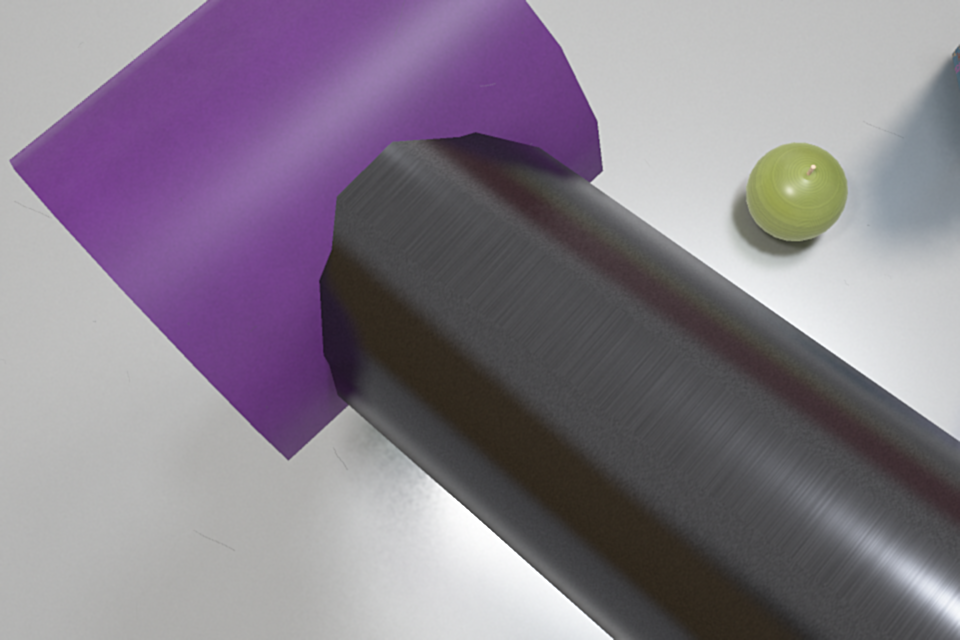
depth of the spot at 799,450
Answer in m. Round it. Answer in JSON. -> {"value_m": 0.17}
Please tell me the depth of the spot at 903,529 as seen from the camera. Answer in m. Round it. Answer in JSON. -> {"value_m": 0.16}
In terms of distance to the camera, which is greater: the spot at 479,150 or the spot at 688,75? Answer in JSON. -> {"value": "spot at 688,75"}
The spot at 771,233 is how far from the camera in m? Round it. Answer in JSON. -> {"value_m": 0.68}
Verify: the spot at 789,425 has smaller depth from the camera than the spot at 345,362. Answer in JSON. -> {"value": true}
